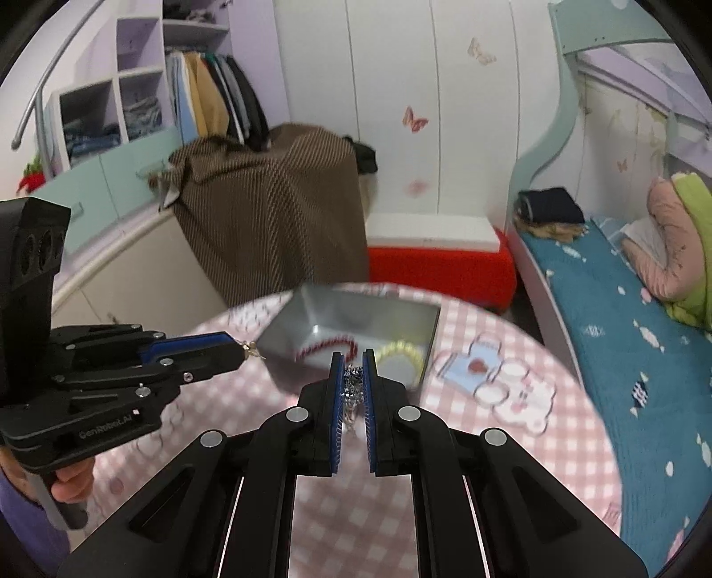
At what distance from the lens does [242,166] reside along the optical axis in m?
0.681

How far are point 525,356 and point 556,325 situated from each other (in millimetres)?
637

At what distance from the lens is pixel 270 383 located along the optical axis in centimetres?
27.1

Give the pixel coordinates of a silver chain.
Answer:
[353, 391]

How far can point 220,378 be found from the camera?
11.07 inches

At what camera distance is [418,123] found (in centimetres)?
111.0

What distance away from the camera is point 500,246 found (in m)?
1.119

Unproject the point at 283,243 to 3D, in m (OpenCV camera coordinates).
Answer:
(-0.189, -0.148, 0.746)

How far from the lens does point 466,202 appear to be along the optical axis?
1295mm

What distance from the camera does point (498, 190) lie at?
3.947 feet

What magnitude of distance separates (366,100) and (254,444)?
56.35 inches

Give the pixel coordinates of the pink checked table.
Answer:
(523, 458)

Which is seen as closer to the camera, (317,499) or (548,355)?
(317,499)

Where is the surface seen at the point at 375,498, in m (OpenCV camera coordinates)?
(0.019, 0.155, 0.169)

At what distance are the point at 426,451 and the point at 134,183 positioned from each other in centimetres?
105.3

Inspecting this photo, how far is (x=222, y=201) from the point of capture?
0.745 meters

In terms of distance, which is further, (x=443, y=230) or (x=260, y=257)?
(x=443, y=230)

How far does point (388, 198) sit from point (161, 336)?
1407mm
